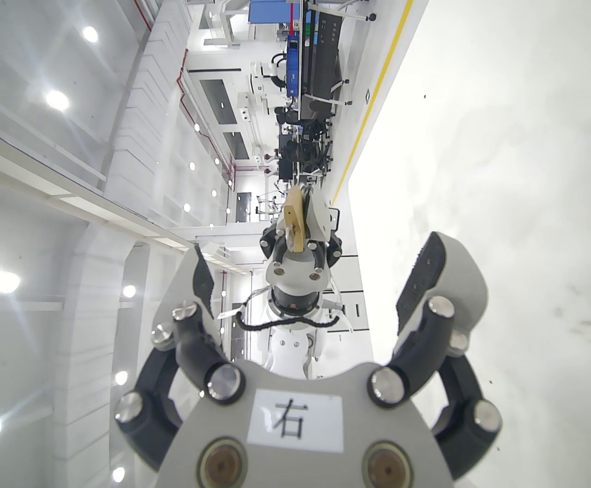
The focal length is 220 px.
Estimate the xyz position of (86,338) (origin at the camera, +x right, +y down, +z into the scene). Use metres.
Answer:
(-2.854, 1.474, 2.803)

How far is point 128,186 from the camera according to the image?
3.55 meters

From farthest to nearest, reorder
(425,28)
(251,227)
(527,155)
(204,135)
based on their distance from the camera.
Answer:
(204,135) → (251,227) → (425,28) → (527,155)

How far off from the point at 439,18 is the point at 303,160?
4.68 metres

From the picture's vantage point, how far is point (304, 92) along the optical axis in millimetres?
3050

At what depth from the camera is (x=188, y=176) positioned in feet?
17.59

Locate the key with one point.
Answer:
(290,238)

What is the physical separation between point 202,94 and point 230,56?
124.8 centimetres

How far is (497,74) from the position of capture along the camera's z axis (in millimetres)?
182

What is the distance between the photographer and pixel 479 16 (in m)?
0.19

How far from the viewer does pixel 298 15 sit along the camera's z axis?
2.45m

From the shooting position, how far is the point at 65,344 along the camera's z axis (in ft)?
8.35

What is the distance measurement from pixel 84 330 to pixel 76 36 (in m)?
4.20

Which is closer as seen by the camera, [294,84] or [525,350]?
[525,350]

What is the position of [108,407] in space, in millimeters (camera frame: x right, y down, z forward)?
(-2763, 2632, 2949)

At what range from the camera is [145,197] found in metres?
3.91

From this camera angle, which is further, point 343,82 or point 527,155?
point 343,82

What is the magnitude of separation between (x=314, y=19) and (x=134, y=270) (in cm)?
454.8
